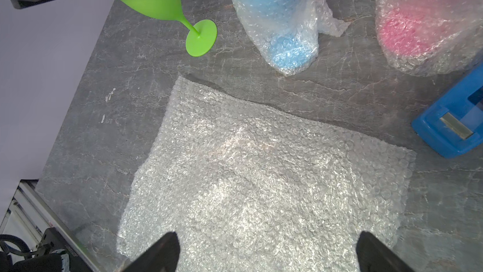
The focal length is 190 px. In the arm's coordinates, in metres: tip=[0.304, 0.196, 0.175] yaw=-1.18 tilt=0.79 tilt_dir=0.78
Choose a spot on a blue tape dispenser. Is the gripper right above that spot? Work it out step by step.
Blue tape dispenser: pixel (453, 119)
Spot straight below the gripper: (312, 211)
Error right in the picture: about 0.138 m
Error up in the picture: about 0.084 m
Picture right, in the arm's axes = (cos(yaw), sin(yaw)) = (cos(-1.18), sin(-1.18)) = (0.381, -0.925)
Picture up, in the arm's axes = (-sin(yaw), cos(yaw)) = (0.925, 0.381)
Move = error right * picture right + error up * picture up = 0.138 * (0.381, -0.925) + 0.084 * (0.925, 0.381) = (0.130, -0.096) m
New position = tip + move = (0.304, 0.196) + (0.130, -0.096) = (0.434, 0.100) m
Distance to move = sqrt(0.130^2 + (-0.096)^2) = 0.162 m
Lined up (within 0.02 m)? 0.162 >= 0.02, so no
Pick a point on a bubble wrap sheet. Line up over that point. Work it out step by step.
Bubble wrap sheet: pixel (267, 186)
Spot straight below the gripper: (312, 211)
Error right in the picture: about -0.060 m
Error up in the picture: about 0.029 m
Picture right, in the arm's axes = (cos(yaw), sin(yaw)) = (cos(-1.18), sin(-1.18)) = (0.381, -0.925)
Picture up, in the arm's axes = (-sin(yaw), cos(yaw)) = (0.925, 0.381)
Move = error right * picture right + error up * picture up = -0.060 * (0.381, -0.925) + 0.029 * (0.925, 0.381) = (0.004, 0.067) m
New position = tip + move = (0.304, 0.196) + (0.004, 0.067) = (0.308, 0.263) m
Distance to move = sqrt(0.004^2 + 0.067^2) = 0.067 m
Lined up already (within 0.02 m)? 0.067 >= 0.02, so no
